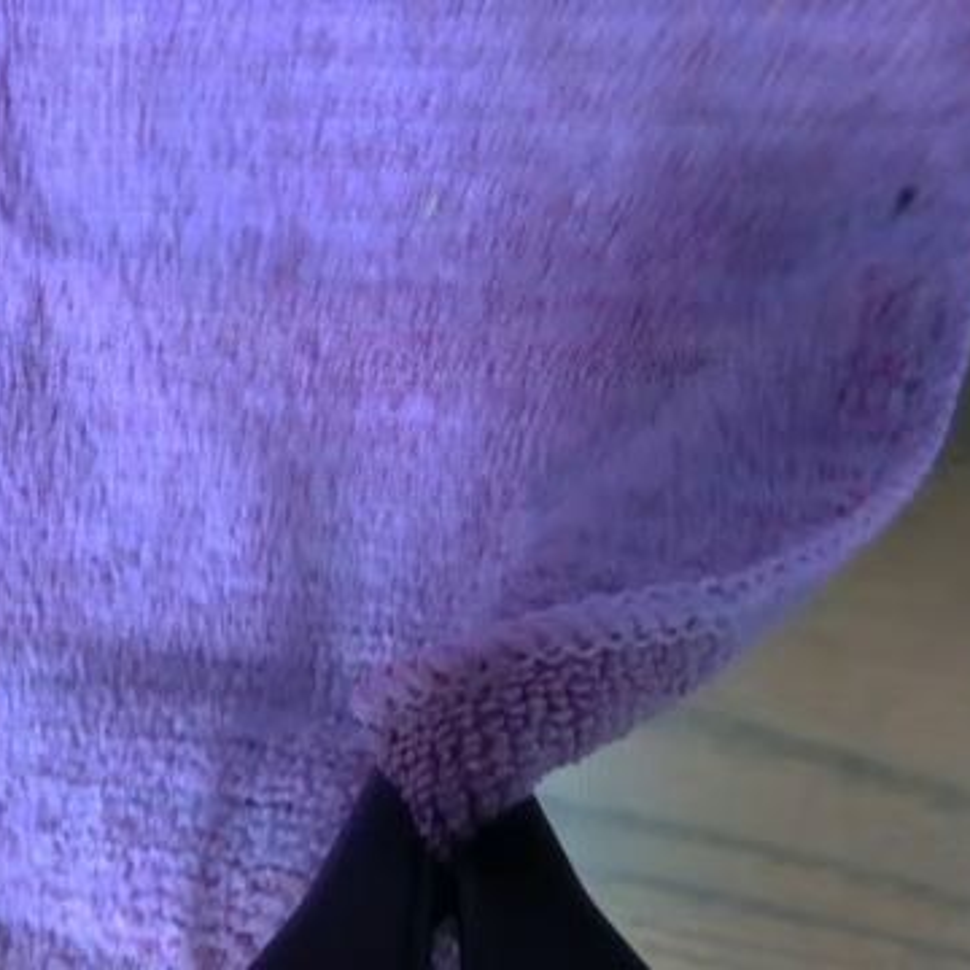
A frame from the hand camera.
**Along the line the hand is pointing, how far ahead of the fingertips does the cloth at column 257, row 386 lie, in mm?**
66 mm along the approach axis.

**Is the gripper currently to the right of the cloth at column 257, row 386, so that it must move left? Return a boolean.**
true

